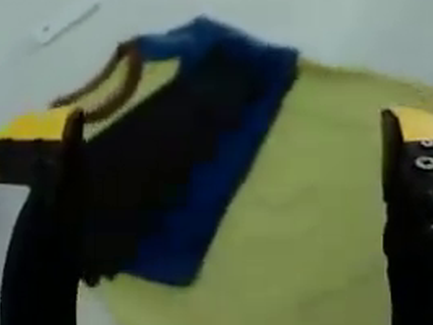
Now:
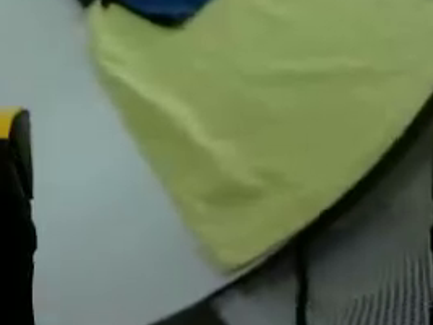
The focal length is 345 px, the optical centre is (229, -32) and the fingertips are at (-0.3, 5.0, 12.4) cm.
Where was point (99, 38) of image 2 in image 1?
[121, 311]
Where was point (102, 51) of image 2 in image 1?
out of view
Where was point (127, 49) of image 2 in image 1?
[151, 315]
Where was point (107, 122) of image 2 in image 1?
out of view
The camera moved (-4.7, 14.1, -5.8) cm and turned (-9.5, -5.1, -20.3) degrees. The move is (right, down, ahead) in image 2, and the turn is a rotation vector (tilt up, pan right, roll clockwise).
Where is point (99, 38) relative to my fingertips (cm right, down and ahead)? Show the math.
In image 1: (121, 311)
Lens distortion: too large to triangulate
Depth: about 26.0 cm
Right of the camera: about -10.4 cm
Down from the camera: about 5.6 cm
Offset = (right, down, depth) - fingertips = (-10.4, 5.6, 26.0) - (-0.3, 5.0, 12.4) = (-10.1, 0.6, 13.6) cm
Between the fingers? no
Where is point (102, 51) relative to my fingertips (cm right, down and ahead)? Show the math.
In image 1: out of view, so can't triangulate
Depth: about 25.0 cm
Right of the camera: about -9.8 cm
Down from the camera: about 6.4 cm
Offset = (right, down, depth) - fingertips = (-9.8, 6.4, 25.0) - (-0.3, 5.0, 12.4) = (-9.5, 1.4, 12.6) cm
Between the fingers? no
